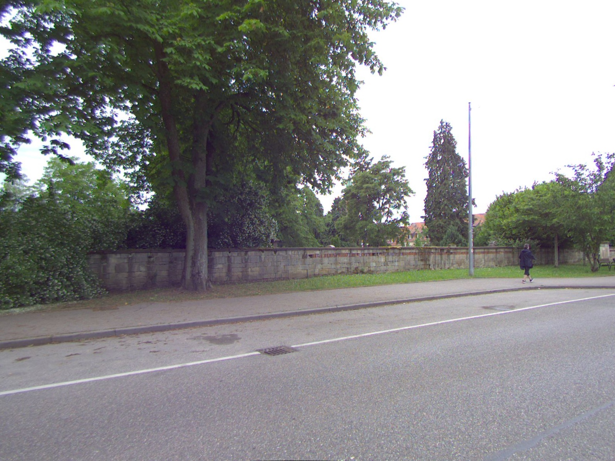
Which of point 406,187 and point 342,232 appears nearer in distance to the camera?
point 406,187

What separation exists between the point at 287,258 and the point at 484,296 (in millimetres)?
7717

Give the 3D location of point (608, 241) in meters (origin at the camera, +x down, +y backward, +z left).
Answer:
(1.14, -42.88, -33.39)

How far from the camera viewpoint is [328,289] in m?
12.7

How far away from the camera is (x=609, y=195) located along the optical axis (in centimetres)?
2118

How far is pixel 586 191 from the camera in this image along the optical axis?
2172 centimetres

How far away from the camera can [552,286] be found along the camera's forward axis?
14938 mm

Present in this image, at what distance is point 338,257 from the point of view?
1798 centimetres

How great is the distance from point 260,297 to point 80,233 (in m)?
6.22

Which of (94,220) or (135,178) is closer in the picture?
(94,220)

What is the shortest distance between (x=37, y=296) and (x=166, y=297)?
10.6ft

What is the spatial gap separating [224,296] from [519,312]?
7604 millimetres

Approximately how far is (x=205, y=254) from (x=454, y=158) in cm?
5106

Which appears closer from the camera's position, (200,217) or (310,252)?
(200,217)

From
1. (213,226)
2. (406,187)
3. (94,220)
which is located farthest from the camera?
(406,187)

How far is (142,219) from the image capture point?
50.2 ft

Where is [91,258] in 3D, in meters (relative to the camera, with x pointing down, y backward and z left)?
(0.89, -12.27, 7.12)

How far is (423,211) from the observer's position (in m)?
57.6

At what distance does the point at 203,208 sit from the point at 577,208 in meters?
19.6

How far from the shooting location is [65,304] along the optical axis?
914 centimetres

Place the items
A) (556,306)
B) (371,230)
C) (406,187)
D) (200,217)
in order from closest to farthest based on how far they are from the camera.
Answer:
1. (556,306)
2. (200,217)
3. (371,230)
4. (406,187)

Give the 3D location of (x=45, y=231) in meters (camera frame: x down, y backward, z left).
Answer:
(0.03, -10.12, 7.12)

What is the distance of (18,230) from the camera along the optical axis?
9415mm
